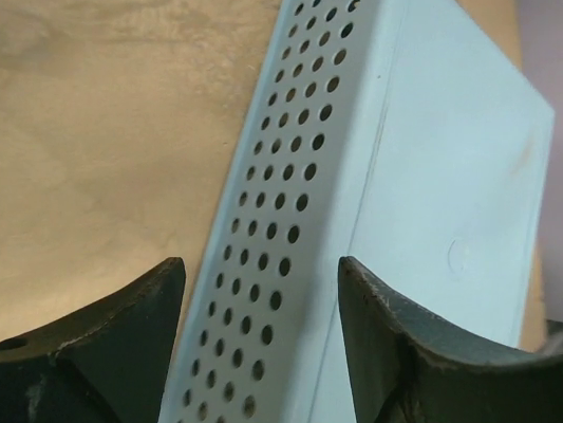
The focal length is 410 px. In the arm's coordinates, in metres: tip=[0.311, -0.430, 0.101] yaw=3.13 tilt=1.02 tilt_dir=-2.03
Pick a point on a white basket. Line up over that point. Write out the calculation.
White basket: at (394, 145)
Going straight down, the gripper lands at: (175, 249)
Gap right in the image ≈ 0.071 m
Gap up in the image ≈ 0.050 m
Image right, in the arm's axes = (cos(yaw), sin(yaw)) = (cos(3.13), sin(3.13)) = (-1.000, 0.012)
Image up, in the arm's axes = (-sin(yaw), cos(yaw)) = (-0.012, -1.000)
Move = gap right * image right + gap up * image up = 0.071 * (-1.000, 0.012) + 0.050 * (-0.012, -1.000) = (-0.072, -0.049) m
Target = tip + move = (0.311, -0.430) + (-0.072, -0.049) = (0.239, -0.479) m
Distance to move = sqrt((-0.072)^2 + (-0.049)^2) = 0.087 m
Lined up before moving (within 0.02 m)? 0.087 >= 0.02, so no
